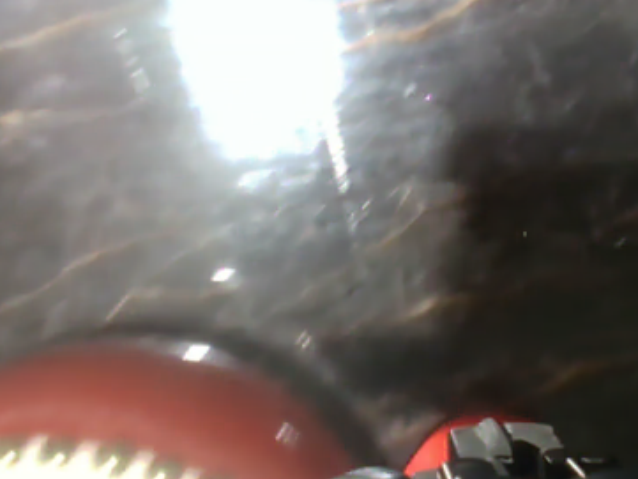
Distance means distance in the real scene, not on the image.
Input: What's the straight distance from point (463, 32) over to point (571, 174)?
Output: Approximately 6.4 cm.
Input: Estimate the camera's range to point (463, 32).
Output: 28.3 cm from the camera.
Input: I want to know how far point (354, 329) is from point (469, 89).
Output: Looks like 9.9 cm.
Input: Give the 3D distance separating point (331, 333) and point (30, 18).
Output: About 15.6 cm, straight-line.
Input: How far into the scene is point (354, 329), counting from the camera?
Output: Estimated at 30.6 cm.
